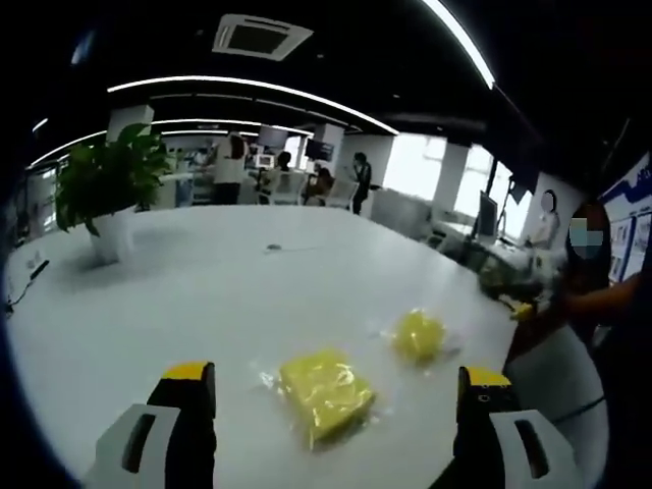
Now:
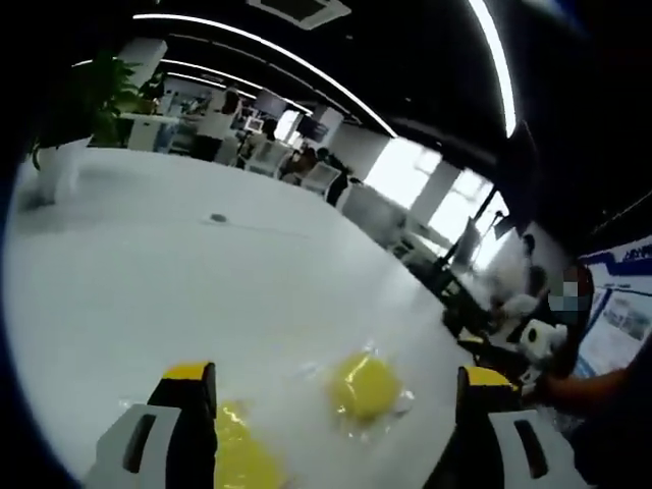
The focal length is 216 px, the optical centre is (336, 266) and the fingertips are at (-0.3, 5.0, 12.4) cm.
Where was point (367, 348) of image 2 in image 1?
[414, 310]
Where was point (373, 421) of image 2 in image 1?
[432, 360]
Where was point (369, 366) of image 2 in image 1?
[420, 320]
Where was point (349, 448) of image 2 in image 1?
[417, 382]
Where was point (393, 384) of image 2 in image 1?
[440, 328]
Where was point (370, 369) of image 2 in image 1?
[421, 322]
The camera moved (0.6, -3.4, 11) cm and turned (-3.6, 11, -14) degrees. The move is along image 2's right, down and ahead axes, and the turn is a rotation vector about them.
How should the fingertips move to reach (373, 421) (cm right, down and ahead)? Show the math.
In image 1: (432, 360)
Lens distortion: too large to triangulate
Estimated depth: about 21.5 cm
Right of the camera: about 4.5 cm
Down from the camera: about 19.2 cm
From the fingertips = (right, down, depth) - fingertips = (4.5, 19.2, 21.5) - (-0.3, 5.0, 12.4) = (4.8, 14.2, 9.1) cm
Between the fingers? no
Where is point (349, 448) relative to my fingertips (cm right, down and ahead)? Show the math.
In image 1: (417, 382)
Lens distortion: too large to triangulate
Estimated depth: about 17.0 cm
Right of the camera: about 1.4 cm
Down from the camera: about 19.6 cm
From the fingertips = (right, down, depth) - fingertips = (1.4, 19.6, 17.0) - (-0.3, 5.0, 12.4) = (1.7, 14.6, 4.6) cm
Between the fingers? no
